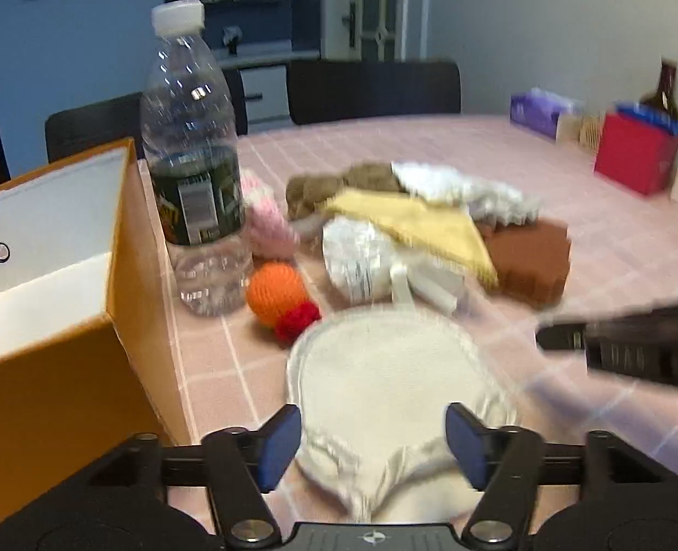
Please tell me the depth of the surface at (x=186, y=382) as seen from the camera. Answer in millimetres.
The camera is 261 mm from the surface at (x=186, y=382).
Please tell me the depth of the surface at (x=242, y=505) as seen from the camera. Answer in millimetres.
The camera is 65 mm from the surface at (x=242, y=505).
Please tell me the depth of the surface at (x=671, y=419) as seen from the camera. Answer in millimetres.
The camera is 212 mm from the surface at (x=671, y=419).
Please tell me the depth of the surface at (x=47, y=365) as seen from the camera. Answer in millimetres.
The camera is 131 mm from the surface at (x=47, y=365).
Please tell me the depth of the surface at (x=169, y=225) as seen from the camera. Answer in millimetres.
The camera is 272 mm from the surface at (x=169, y=225).
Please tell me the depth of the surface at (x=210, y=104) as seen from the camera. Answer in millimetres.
The camera is 244 mm from the surface at (x=210, y=104).
